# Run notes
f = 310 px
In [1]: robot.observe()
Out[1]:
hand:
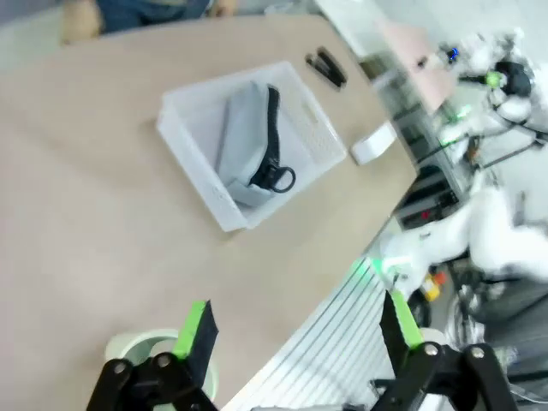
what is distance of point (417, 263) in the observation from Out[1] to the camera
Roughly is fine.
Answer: 85cm
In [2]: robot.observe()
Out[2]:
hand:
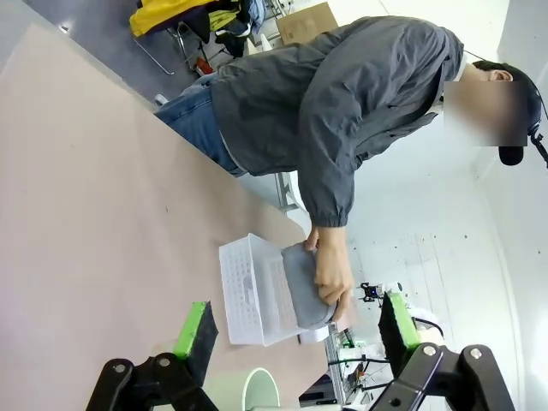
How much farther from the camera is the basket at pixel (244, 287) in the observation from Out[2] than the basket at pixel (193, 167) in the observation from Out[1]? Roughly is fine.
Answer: 14cm
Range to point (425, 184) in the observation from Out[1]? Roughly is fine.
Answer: 202cm
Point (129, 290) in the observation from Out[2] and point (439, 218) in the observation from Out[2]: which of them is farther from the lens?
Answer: point (439, 218) in the observation from Out[2]
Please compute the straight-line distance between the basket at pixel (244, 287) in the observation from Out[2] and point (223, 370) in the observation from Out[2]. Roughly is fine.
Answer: 16cm
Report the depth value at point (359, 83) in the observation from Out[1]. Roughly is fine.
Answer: 85cm
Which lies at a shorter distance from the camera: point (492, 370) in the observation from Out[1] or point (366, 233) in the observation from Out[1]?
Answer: point (492, 370) in the observation from Out[1]
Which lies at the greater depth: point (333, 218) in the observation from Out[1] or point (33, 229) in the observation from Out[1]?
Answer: point (333, 218) in the observation from Out[1]
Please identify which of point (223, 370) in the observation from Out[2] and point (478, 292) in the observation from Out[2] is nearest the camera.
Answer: point (223, 370) in the observation from Out[2]
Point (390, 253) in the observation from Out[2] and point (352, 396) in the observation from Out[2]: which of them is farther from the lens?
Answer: point (390, 253) in the observation from Out[2]
